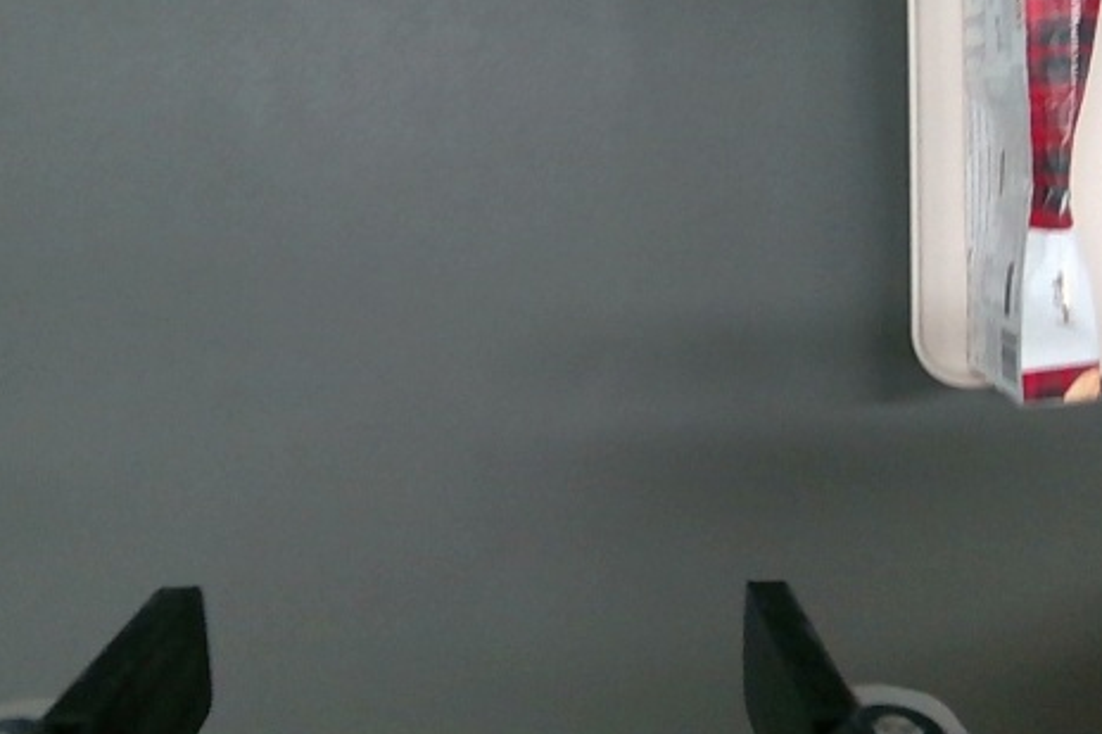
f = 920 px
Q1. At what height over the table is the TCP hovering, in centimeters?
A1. 38.8 cm

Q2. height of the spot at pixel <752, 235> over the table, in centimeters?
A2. 0.0 cm

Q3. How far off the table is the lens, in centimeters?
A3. 53.9 cm

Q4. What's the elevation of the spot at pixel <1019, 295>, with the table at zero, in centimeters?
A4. 8.1 cm

